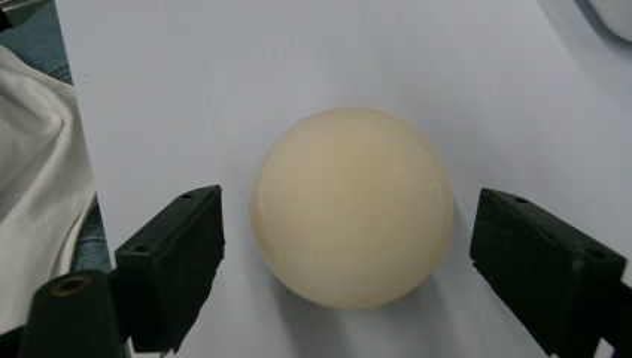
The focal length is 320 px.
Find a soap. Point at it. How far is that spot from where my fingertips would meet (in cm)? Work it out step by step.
Where the fingertips would meet: at (340, 203), depth ≈ 11.2 cm
Soap: at (352, 194), depth ≈ 9.9 cm
Forward = object depth - fingertip depth = 9.9 - 11.2 = -1.3 cm
Right of the fingertips ≈ 0.3 cm
Down from the fingertips ≈ -0.4 cm
Distance = sqrt(forward^2 + right^2 + down^2) = sqrt((-1.3)^2 + 0.3^2 + (-0.4)^2) = 1.4 cm
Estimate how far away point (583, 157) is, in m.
0.132
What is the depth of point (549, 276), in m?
0.066
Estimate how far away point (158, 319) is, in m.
0.064
